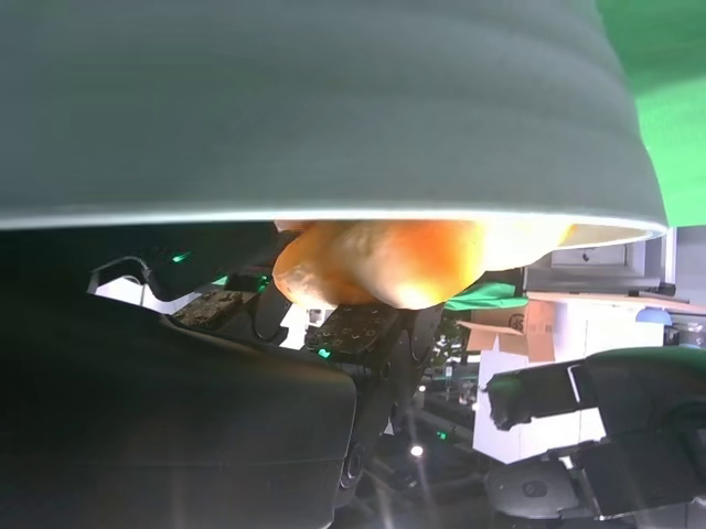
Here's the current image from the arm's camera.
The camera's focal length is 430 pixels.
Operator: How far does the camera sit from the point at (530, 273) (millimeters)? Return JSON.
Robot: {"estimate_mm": 2253}
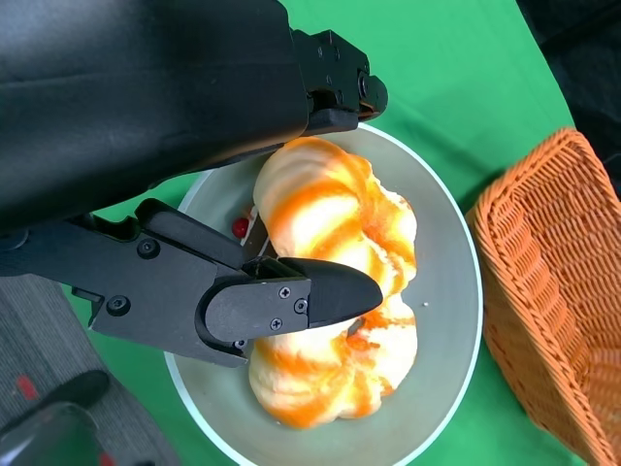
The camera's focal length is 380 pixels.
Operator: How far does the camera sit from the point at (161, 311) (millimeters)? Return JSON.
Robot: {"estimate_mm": 98}
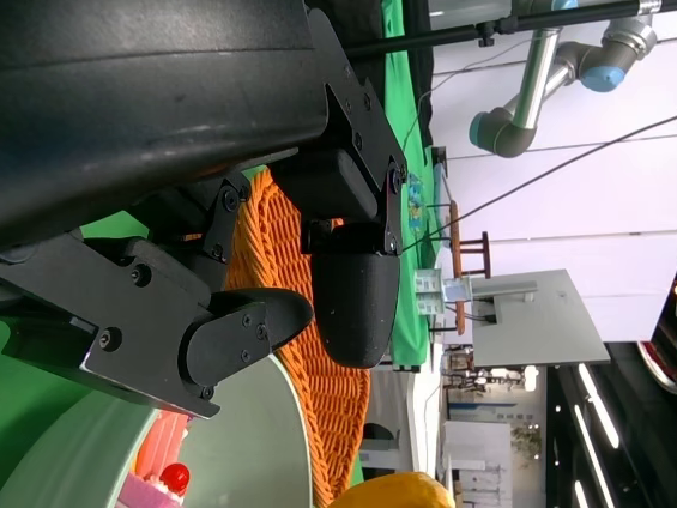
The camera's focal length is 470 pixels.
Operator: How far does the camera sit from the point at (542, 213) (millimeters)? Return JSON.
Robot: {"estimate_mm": 1959}
